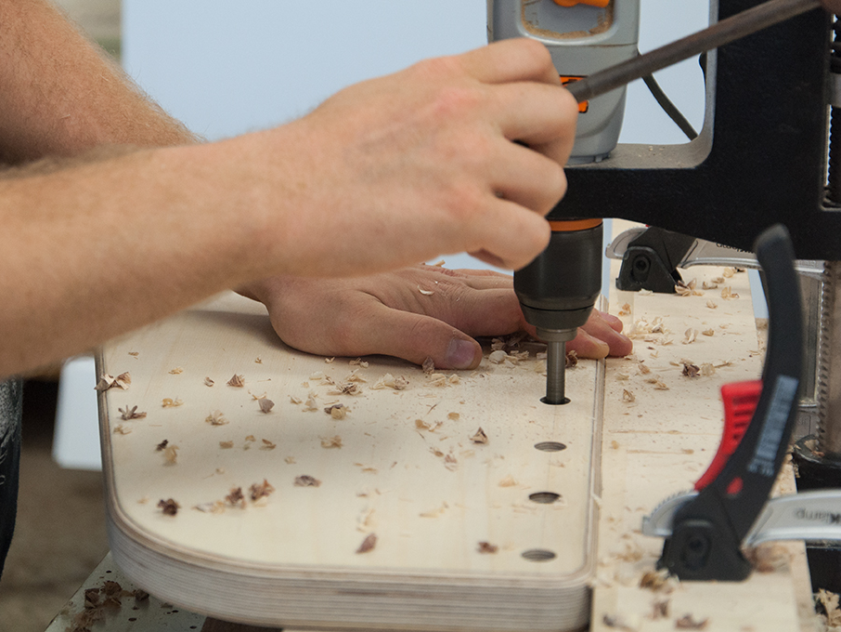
is the camera less than 0.3 meters away from the metal rod at column 556, row 372
Answer: No.
Estimate the distance from the camera to the red clamp handle at column 733, row 427. Measure in m. Roughly is fine.
Answer: 0.59
closest to cam between the metal machine part at column 562, row 292 and the black clamp handle at column 760, row 441?
Answer: black clamp handle
Along the viewing direction, how far away is the point at column 169, row 436 in m? Roughly is fine.
Answer: 0.71
I need to know: is the point at column 763, row 140 over 0.9 meters from the camera?
Answer: No.
Is the point at column 832, row 113 at less than 2 meters from the camera?
Answer: Yes.
Is the point at column 662, row 190 in excess of 1 meter from the lens?
Answer: No.
